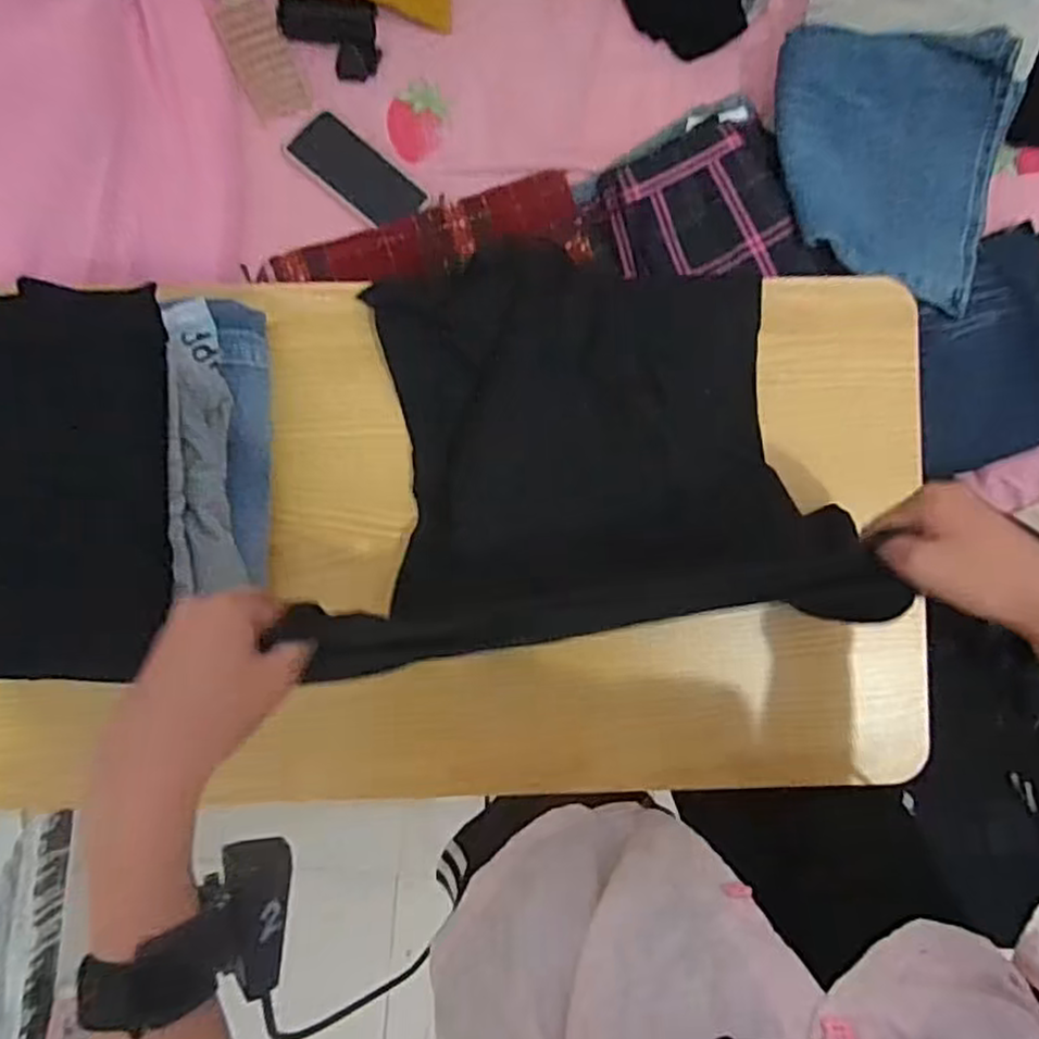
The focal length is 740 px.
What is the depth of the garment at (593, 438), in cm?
52.9
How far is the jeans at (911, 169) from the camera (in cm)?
81.0
